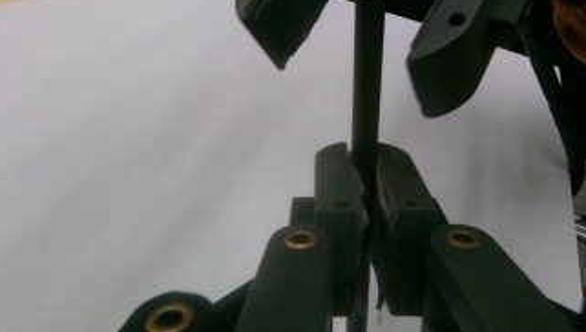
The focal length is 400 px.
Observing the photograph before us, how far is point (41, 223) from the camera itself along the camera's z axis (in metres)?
0.208

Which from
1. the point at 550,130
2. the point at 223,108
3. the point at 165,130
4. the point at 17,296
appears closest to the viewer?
the point at 17,296

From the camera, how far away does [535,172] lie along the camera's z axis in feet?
0.944

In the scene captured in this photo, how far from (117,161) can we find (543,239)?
0.267 metres

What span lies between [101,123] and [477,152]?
27.1 cm

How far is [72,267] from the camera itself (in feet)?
0.632

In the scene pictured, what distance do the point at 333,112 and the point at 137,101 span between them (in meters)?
0.144

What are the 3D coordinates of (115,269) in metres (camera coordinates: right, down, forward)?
(-0.083, 0.048, 0.195)

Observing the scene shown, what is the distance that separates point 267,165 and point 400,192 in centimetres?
18.2

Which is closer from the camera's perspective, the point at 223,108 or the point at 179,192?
the point at 179,192

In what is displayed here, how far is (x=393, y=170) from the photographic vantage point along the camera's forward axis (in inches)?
3.58

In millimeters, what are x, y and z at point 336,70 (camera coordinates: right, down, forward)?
(41, -88, 360)

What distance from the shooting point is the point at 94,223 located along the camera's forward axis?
0.694 feet

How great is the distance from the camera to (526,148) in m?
0.308

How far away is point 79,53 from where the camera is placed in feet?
1.064

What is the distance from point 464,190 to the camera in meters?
0.264

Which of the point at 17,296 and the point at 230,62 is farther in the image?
the point at 230,62

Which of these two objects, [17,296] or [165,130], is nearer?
[17,296]

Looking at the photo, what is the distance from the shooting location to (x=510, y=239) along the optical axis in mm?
236

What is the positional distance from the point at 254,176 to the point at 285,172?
2.0 centimetres

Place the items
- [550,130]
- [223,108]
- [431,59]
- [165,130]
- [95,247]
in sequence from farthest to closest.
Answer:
[550,130]
[223,108]
[165,130]
[95,247]
[431,59]

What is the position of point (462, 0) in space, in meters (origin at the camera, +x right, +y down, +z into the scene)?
(0.029, -0.028, 0.064)

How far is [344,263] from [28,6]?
1.370ft
